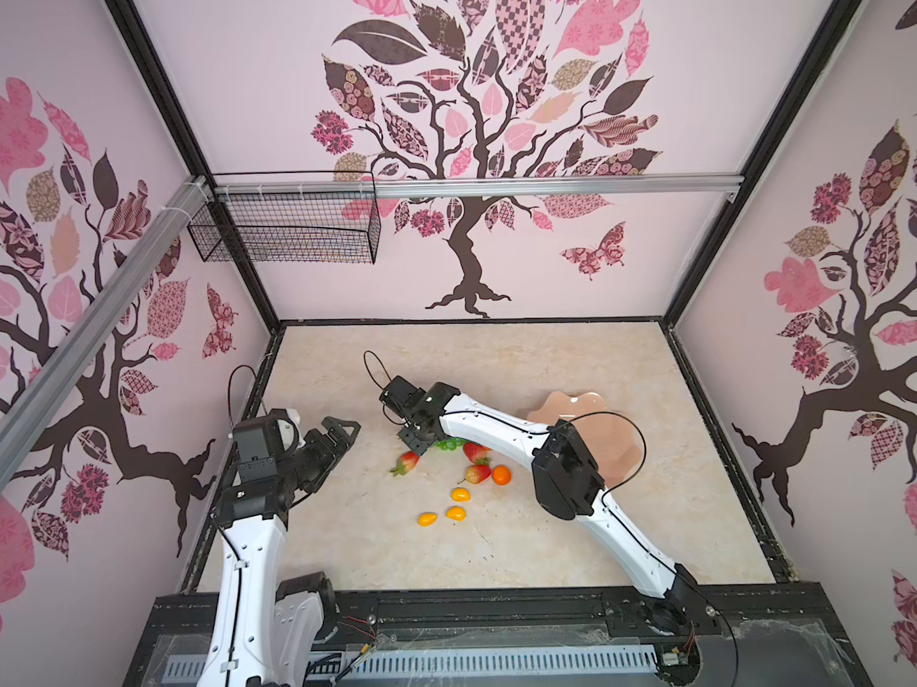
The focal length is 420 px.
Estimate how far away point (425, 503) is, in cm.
90.1
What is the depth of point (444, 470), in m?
0.941
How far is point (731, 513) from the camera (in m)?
0.890
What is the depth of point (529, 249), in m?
1.113
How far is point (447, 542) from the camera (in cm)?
84.8
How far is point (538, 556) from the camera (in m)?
0.831
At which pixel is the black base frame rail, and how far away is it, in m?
(762, 629), 0.745 m
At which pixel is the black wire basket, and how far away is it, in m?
(266, 209), 0.943 m
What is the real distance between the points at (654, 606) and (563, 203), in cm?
84.9
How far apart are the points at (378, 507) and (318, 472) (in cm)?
25.5
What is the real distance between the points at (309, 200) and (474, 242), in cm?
41.2
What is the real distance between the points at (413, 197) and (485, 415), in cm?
59.0
